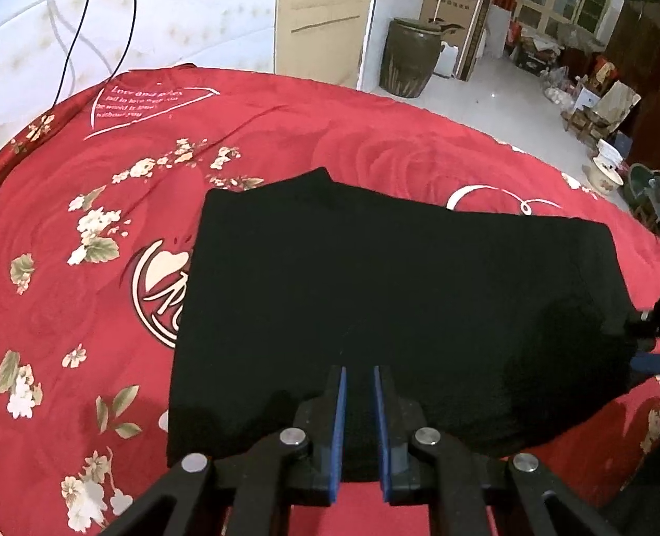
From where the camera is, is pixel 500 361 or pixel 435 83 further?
pixel 435 83

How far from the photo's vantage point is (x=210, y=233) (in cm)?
22.9

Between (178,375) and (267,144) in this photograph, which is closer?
(178,375)

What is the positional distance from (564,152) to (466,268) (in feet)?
7.726

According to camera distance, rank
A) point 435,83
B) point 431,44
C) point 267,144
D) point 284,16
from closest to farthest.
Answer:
point 267,144, point 284,16, point 431,44, point 435,83

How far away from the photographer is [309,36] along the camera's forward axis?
3.115 ft

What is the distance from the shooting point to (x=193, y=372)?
0.566 feet

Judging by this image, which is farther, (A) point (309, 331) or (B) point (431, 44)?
(B) point (431, 44)

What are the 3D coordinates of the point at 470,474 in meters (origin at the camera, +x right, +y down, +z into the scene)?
(0.031, 0.046, 0.056)

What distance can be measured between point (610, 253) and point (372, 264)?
25.9cm

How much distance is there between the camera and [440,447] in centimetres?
6.6

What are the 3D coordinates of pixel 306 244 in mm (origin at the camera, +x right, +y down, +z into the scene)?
(-17, -17, 229)

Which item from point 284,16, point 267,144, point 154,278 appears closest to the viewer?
point 154,278

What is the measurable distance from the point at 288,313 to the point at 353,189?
0.122 meters

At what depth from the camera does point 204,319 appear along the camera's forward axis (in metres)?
0.192

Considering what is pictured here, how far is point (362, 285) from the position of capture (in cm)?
21.3

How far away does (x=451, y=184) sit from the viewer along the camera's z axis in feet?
0.973

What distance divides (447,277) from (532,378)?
0.314ft

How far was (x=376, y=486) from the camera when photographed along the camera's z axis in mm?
147

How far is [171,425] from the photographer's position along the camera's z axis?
0.493ft

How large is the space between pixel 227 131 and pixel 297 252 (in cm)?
20.1

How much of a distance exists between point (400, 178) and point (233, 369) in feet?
0.740

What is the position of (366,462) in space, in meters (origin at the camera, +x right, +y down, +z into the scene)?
(0.018, 0.104, 0.149)
